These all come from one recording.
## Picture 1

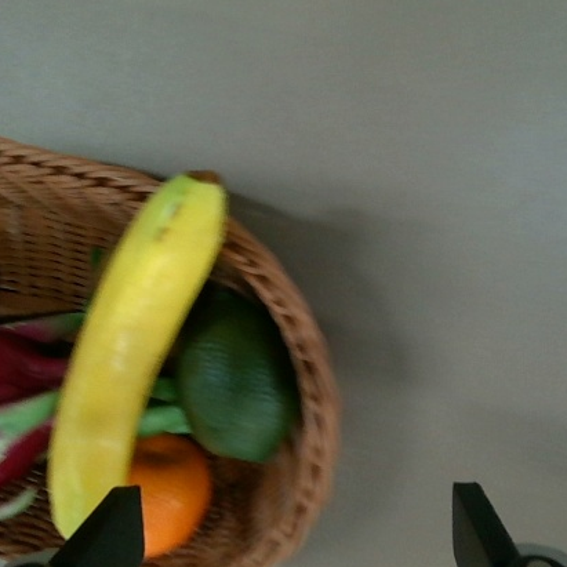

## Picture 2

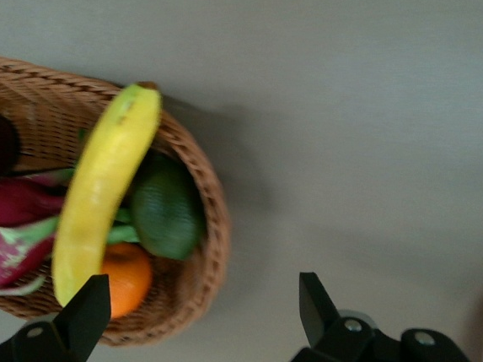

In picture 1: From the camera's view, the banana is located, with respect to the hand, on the left.
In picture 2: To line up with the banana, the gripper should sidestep left.
